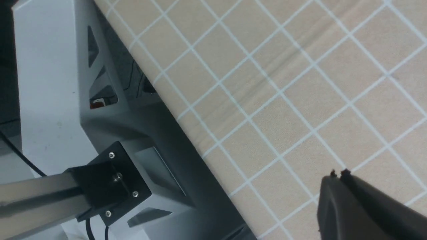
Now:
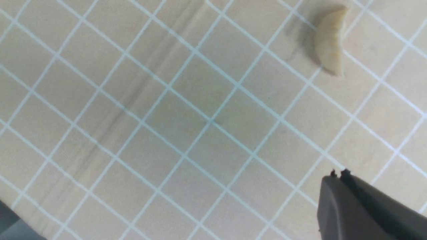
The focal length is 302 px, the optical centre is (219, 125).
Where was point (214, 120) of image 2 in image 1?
[391, 74]
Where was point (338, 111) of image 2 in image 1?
out of view
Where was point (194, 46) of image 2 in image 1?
out of view
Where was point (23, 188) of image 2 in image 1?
[191, 103]
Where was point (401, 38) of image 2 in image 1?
out of view
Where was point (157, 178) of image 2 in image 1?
[316, 119]
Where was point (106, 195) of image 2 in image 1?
[263, 125]
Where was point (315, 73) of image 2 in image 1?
out of view
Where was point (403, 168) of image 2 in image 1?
out of view
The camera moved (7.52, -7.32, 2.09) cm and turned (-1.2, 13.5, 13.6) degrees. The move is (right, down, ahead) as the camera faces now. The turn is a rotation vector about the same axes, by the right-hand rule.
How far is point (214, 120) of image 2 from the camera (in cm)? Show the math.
In image 1: (391, 74)
Lens distortion: small
With the camera's turn undone = (391, 74) rotated by (1.2, -13.5, -13.6) degrees = (292, 45)
Shift in x = 292 − 214 = 78 px
Pixels from centre = 292 − 219 = 73 px
Depth = (focal length × move right − pixels from centre × move ahead) ÷ shift = (302 × 7.52 − 73 × 2.09) ÷ 78 = (2271.04 − 152.57) ÷ 78 = 2118.47 ÷ 78 = 27.2 cm
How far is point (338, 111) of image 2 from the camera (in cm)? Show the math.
In image 1: out of view, so can't triangulate
Estimated depth ≈ 26.8 cm
